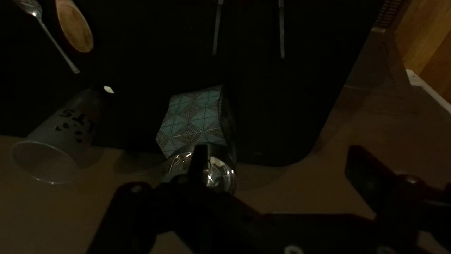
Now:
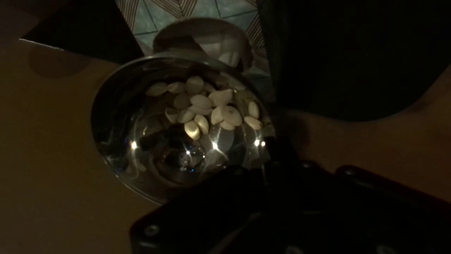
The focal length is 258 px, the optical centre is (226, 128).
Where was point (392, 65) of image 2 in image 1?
[292, 136]
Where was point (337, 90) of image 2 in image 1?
[267, 151]
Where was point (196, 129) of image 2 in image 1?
hidden
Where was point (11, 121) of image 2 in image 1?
[63, 204]
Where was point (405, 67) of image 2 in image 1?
[299, 137]
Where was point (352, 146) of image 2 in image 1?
[281, 182]
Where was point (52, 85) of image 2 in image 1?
[82, 173]
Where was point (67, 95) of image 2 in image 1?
[96, 179]
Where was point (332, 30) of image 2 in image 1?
[259, 123]
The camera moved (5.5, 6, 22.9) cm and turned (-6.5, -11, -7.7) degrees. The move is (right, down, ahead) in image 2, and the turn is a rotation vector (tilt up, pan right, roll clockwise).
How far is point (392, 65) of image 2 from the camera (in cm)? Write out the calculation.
Match in image 1: (292, 136)
Lens distortion: small
With the camera's turn undone = (292, 136) rotated by (6.5, 11, 7.7) degrees = (348, 119)
Disparity in y = 119 - 65 = 54 px
Pixels from centre = 119 - 128 = -9 px
Depth = (focal length * move down - pixels from centre * move ahead) / disparity = (258 * 6 - (-9) * 22.9) / 54 = (1548 - (-206.1)) / 54 = 1754.1 / 54 = 32.5 cm
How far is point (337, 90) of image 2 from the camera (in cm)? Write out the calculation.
Match in image 1: (267, 151)
Lens distortion: small
With the camera's turn undone = (267, 151) rotated by (6.5, 11, 7.7) degrees = (318, 131)
Disparity in y = 131 - 90 = 41 px
Pixels from centre = 131 - 128 = 3 px
Depth = (focal length * move down - pixels from centre * move ahead) / disparity = (258 * 6 - 3 * 22.9) / 41 = (1548 - 68.7) / 41 = 1479.3 / 41 = 36.1 cm
